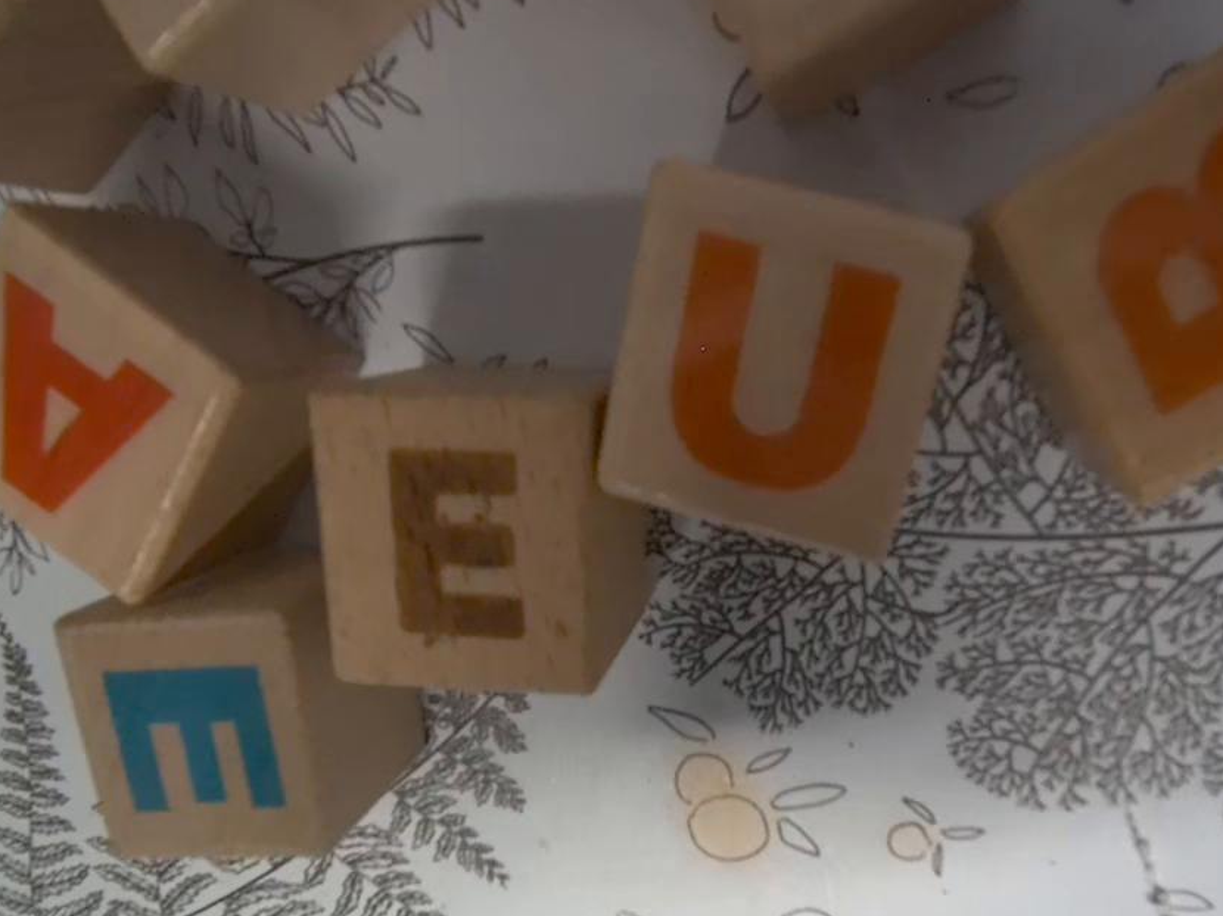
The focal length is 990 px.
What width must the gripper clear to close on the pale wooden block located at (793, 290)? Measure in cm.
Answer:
2.9 cm.
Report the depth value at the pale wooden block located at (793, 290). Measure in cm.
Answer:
9.1 cm.
